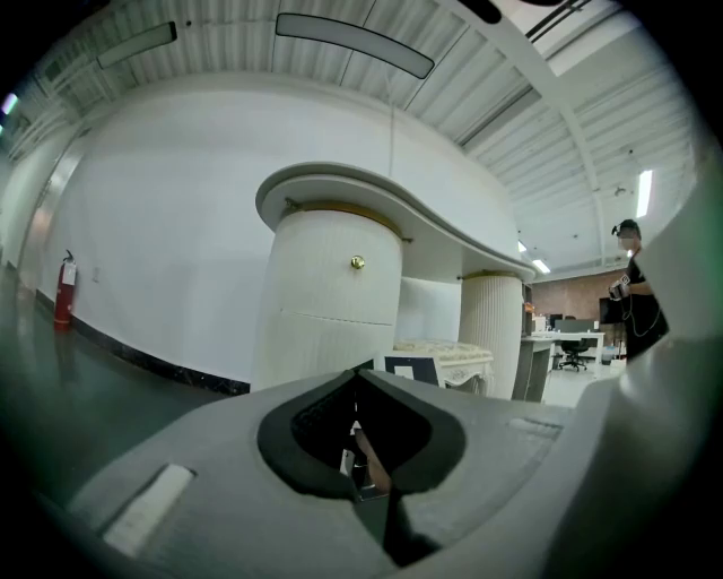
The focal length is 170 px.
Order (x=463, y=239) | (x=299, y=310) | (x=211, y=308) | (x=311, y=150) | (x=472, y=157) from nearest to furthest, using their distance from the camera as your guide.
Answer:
(x=299, y=310)
(x=463, y=239)
(x=211, y=308)
(x=311, y=150)
(x=472, y=157)

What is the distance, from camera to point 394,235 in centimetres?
41.1

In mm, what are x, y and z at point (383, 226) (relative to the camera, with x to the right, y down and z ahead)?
(57, -141, 380)

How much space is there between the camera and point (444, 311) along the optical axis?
1.077 m

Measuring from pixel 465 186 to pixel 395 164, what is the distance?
86.2 centimetres

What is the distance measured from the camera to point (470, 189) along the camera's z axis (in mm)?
1432

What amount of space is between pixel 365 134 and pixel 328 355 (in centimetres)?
153.6

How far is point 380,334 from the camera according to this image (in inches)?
14.12

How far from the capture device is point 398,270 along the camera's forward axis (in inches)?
16.41

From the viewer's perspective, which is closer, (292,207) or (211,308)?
(292,207)

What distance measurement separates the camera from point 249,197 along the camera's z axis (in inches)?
29.52

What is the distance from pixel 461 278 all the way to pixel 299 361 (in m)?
0.798

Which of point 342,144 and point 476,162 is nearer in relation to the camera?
point 342,144

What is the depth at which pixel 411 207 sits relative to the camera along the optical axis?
35.5cm

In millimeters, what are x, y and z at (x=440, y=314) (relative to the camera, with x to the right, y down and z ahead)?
(538, 182, 1059)

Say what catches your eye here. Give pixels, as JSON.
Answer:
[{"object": "person", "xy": [633, 284]}]

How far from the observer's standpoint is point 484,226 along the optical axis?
4.609 feet

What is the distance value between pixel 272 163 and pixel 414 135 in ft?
4.436
